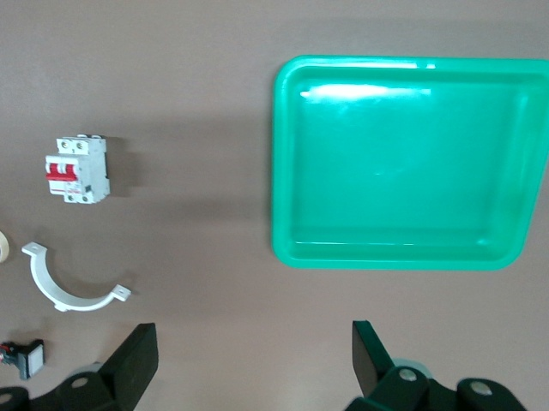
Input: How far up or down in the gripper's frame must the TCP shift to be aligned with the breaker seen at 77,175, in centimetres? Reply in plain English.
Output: The gripper's vertical error to the breaker seen at 77,175, expressed in its own frame, is 7.0 centimetres up.
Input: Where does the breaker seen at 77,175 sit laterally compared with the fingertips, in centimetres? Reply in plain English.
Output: I need to move sideways to line up with the breaker seen at 77,175, and the move is 21.2 centimetres left.
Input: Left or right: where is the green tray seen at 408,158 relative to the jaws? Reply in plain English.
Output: To bring the tool in line with the green tray seen at 408,158, nudge it right.
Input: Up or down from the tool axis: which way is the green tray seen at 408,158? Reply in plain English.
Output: To aim directly at the green tray seen at 408,158, the end effector must shift, in its own frame, up.
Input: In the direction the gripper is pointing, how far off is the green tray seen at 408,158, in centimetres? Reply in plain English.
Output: Along the tool axis, the green tray seen at 408,158 sits beyond the tool tip by 27.2 centimetres.
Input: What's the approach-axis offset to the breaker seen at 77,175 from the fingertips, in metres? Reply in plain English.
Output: The approach-axis offset between the TCP and the breaker seen at 77,175 is 0.220 metres.
